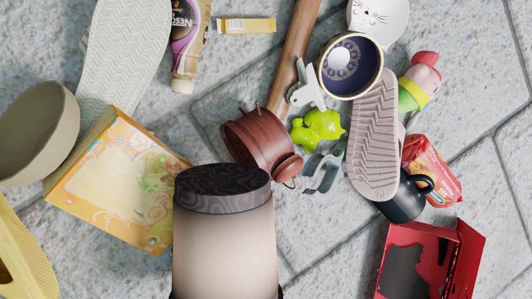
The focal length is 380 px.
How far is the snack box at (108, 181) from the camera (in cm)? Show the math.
Endpoints: (45, 178), (171, 242)
Actual size ≈ 21.1 cm
Size in the image = √((171 - 45)² + (242 - 178)²) = 141 px
Distance from the camera = focal length × actual size / size in the image = 380 × 21.1 / 141 = 56.9 cm
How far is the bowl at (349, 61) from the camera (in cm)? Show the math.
Endpoints: (349, 31), (349, 100)
Actual size ≈ 11.7 cm
Size in the image = 100 - 31 = 69 px
Distance from the camera = focal length × actual size / size in the image = 380 × 11.7 / 69 = 64.4 cm
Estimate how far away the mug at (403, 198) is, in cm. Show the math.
Endpoints: (427, 175), (388, 219)
Actual size ≈ 11.2 cm
Size in the image = √((427 - 388)² + (219 - 175)²) = 59 px
Distance from the camera = focal length × actual size / size in the image = 380 × 11.2 / 59 = 72.1 cm
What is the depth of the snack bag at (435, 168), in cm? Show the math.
Endpoints: (404, 138), (452, 204)
Actual size ≈ 16.2 cm
Size in the image = √((452 - 404)² + (204 - 138)²) = 82 px
Distance from the camera = focal length × actual size / size in the image = 380 × 16.2 / 82 = 75.1 cm
